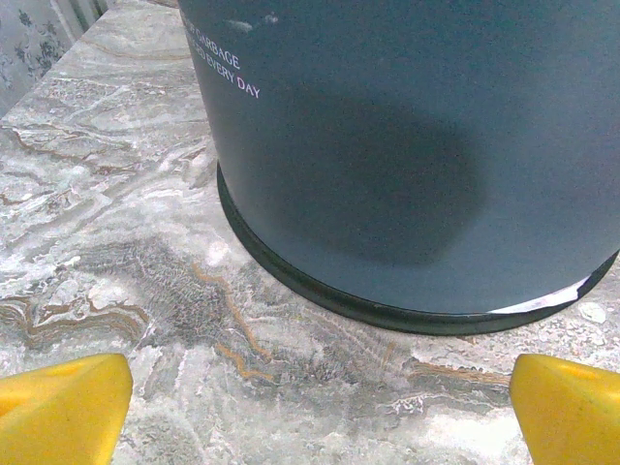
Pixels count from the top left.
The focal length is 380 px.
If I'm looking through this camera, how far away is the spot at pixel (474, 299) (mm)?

In camera coordinates, the spot at pixel (474, 299) has a depth of 147 mm.

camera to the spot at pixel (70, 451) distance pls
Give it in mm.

The spot at pixel (70, 451) sits 73 mm from the camera.

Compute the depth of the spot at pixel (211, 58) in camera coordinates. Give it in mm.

The spot at pixel (211, 58) is at a depth of 117 mm.

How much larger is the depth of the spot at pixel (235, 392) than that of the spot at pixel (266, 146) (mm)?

The spot at pixel (235, 392) sits deeper in the scene than the spot at pixel (266, 146), by 25 mm.

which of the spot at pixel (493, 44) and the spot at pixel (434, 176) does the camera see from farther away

Looking at the spot at pixel (493, 44) and the spot at pixel (434, 176), the one further back is the spot at pixel (434, 176).

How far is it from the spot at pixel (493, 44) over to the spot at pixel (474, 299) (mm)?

A string stretched from the spot at pixel (493, 44) to the spot at pixel (474, 299) would measure 100 mm.

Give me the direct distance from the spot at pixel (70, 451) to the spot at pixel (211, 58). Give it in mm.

The estimated distance from the spot at pixel (211, 58) to the spot at pixel (70, 451) is 107 mm.

